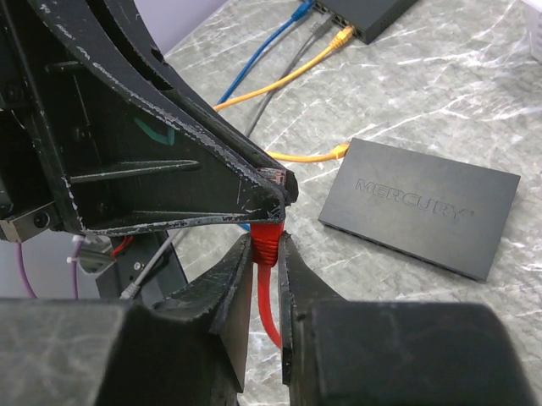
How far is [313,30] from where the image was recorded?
451mm

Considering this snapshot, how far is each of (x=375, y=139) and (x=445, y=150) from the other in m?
0.073

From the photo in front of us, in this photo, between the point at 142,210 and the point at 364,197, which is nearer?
the point at 142,210

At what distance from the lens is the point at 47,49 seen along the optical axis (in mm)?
111

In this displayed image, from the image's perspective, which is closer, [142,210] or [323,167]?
[142,210]

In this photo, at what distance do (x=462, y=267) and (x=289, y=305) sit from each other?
26.2 cm

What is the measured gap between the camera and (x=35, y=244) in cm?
53.7

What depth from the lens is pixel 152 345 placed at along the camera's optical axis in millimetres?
40

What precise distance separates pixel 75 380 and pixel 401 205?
12.65 inches

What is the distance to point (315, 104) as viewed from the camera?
1.394ft

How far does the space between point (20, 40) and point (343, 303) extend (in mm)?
127

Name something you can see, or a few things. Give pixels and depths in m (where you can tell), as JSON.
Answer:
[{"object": "blue cable", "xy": [258, 51]}, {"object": "black switch", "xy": [423, 216], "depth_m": 0.309}, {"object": "yellow cable", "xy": [305, 158]}, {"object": "red plug", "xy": [266, 239], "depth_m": 0.141}, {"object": "red cable", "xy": [265, 304]}]

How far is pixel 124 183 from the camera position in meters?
0.136

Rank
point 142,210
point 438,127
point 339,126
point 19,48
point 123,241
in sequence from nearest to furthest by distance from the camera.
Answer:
point 19,48
point 142,210
point 438,127
point 339,126
point 123,241

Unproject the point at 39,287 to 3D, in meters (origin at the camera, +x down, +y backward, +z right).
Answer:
(0.132, -0.503, -0.363)

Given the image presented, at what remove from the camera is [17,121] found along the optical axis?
12.0 centimetres

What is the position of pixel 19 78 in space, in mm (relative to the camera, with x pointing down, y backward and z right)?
(-40, -108, -85)

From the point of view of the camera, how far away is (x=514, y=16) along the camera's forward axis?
14.27 inches
